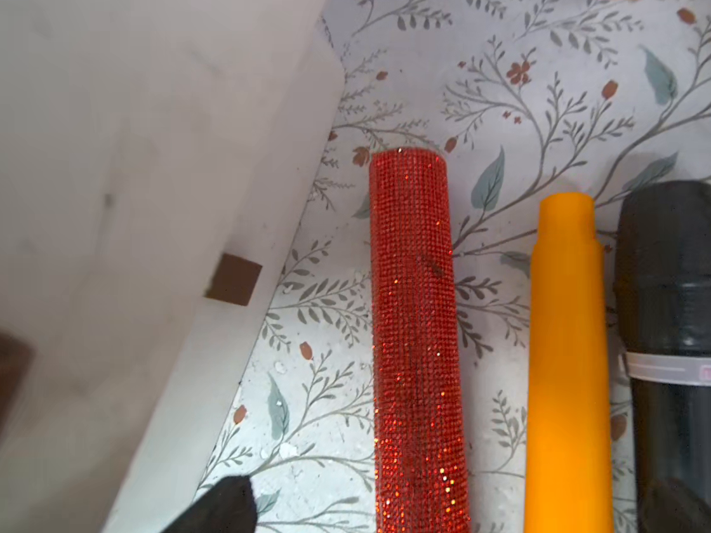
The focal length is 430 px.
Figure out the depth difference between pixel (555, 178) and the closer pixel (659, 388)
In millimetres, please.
62
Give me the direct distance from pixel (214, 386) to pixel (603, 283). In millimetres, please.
196
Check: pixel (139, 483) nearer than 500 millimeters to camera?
yes
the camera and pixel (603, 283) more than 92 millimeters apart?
yes
